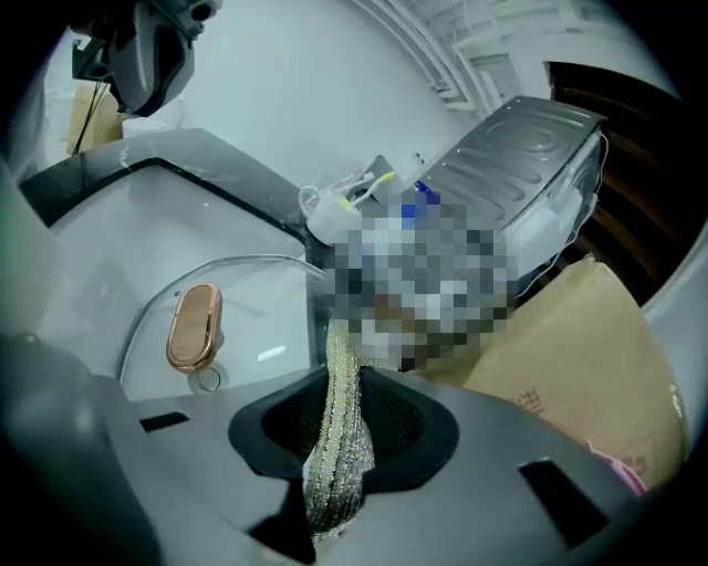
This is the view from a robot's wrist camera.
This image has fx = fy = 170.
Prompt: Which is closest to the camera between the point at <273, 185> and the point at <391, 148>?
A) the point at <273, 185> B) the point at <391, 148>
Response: A)

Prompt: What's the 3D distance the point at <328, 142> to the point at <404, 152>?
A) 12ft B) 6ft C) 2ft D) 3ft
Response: D)

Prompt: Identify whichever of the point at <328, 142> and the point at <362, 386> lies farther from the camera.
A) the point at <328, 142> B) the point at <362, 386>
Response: A)

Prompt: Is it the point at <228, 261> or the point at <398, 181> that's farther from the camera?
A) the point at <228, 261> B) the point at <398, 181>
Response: B)

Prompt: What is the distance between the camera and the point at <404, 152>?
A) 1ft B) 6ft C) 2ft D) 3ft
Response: B)

